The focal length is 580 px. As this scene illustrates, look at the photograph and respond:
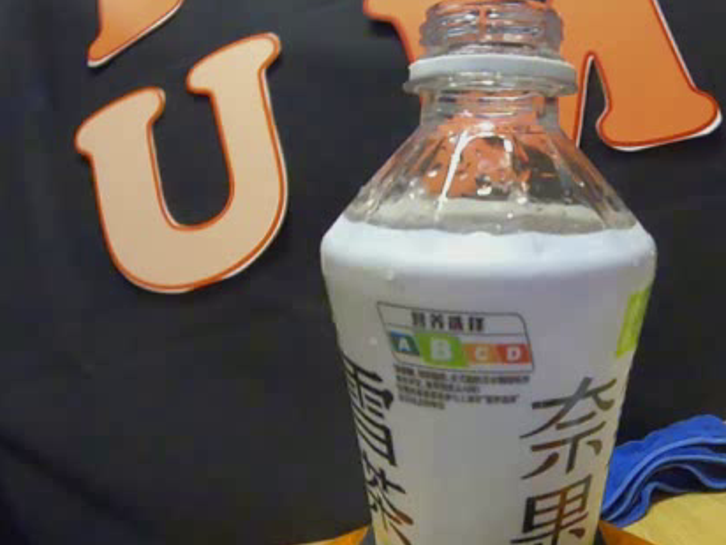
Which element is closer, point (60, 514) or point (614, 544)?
point (614, 544)

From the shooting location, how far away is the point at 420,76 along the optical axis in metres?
0.094

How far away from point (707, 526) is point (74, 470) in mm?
718

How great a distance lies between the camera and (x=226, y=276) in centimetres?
60.9

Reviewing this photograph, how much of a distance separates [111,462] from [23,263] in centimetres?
30.8

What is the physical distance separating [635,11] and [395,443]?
25.91 inches

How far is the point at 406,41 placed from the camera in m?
0.587

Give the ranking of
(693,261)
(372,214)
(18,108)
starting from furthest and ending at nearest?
(18,108)
(693,261)
(372,214)

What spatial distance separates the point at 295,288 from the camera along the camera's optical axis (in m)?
0.599

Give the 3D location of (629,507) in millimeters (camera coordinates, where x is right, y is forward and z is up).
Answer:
(228, 418, -238)

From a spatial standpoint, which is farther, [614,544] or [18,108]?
[18,108]

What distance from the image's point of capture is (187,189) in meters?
0.621

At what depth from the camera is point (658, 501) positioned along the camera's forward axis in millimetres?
419

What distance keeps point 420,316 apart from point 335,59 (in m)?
0.592

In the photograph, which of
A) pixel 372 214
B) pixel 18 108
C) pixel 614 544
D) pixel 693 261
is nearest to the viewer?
pixel 372 214

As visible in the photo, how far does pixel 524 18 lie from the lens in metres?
0.086

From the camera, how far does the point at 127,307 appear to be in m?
0.621

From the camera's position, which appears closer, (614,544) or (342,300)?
(342,300)

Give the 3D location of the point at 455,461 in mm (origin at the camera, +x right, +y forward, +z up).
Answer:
(14, 85, -34)

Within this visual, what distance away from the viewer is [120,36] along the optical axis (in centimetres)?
68.9

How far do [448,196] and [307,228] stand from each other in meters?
0.521

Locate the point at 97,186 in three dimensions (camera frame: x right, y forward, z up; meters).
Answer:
(-0.334, 0.641, 0.121)

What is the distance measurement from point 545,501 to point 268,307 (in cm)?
53.2
